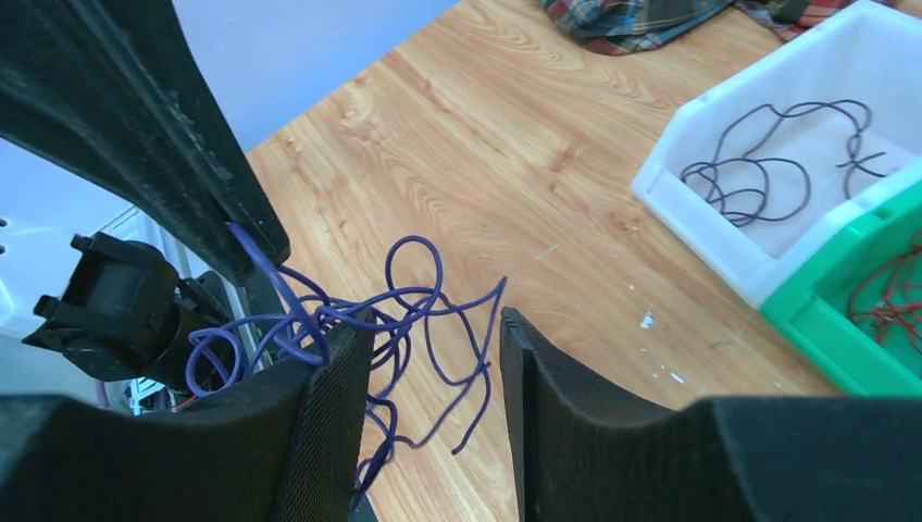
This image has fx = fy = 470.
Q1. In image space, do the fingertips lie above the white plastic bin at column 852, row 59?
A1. No.

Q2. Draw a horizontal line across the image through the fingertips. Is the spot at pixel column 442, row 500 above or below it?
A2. Below.

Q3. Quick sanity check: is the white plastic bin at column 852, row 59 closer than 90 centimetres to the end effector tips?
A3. Yes.

